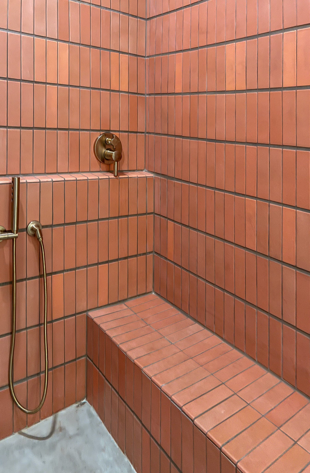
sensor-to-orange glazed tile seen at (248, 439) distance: 156cm.
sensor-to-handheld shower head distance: 189cm.
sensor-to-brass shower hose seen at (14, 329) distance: 196cm.
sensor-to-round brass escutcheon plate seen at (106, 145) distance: 221cm.
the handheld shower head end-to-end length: 21cm.
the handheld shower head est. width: 3cm.
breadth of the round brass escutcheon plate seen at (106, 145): 13cm.
